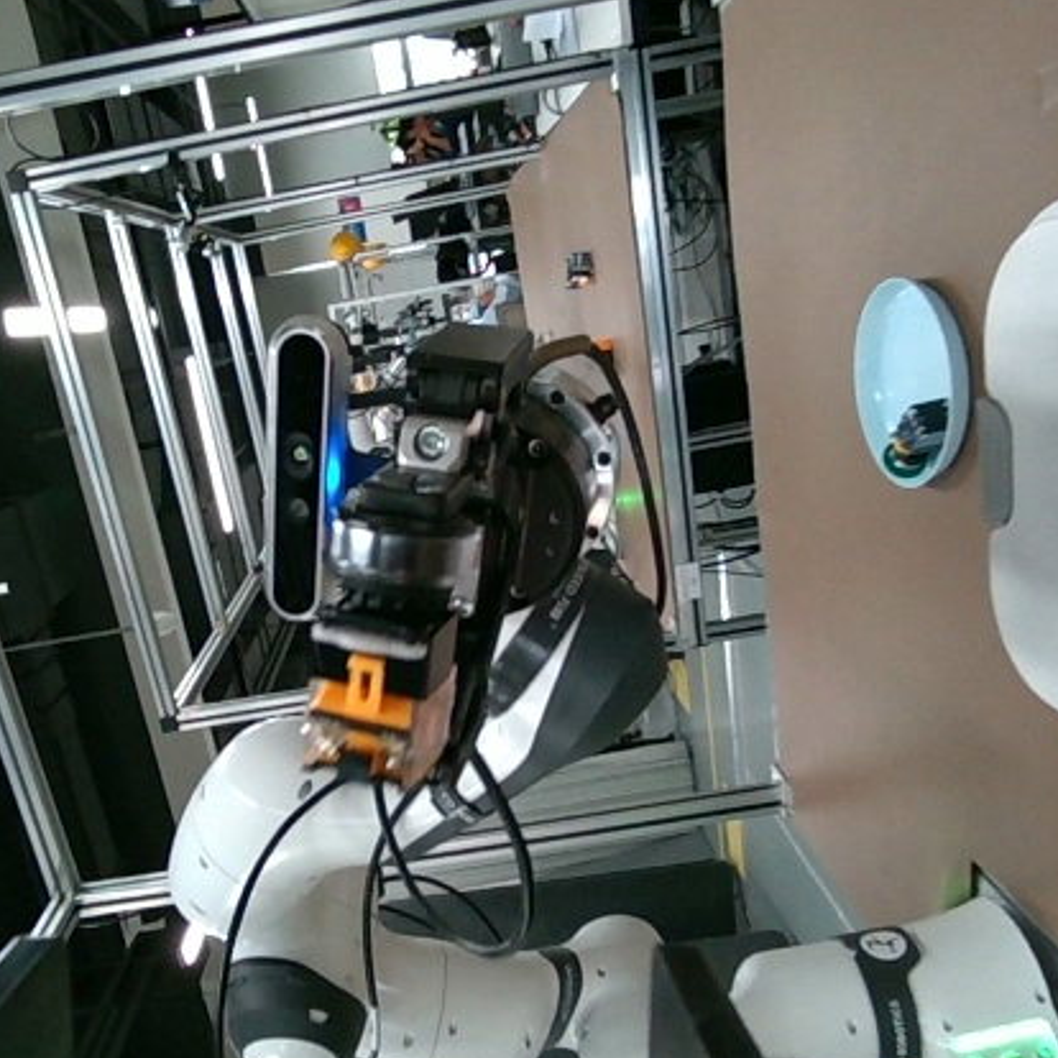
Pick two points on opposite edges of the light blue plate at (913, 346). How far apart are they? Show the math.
Actual size ≈ 18.0 cm
Edges: (904, 278), (918, 487)
Size in the image = √((918 - 904)² + (487 - 278)²) = 209 px
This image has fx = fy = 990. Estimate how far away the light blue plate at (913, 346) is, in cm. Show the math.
Depth = focal length × actual size / size in the image = 990 × 18.0 / 209 = 85.3 cm
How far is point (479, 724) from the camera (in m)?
0.427
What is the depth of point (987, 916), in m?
0.867
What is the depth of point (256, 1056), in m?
0.578
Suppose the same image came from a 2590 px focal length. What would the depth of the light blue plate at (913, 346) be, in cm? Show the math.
Depth = focal length × actual size / size in the image = 2590 × 18.0 / 209 = 223.1 cm
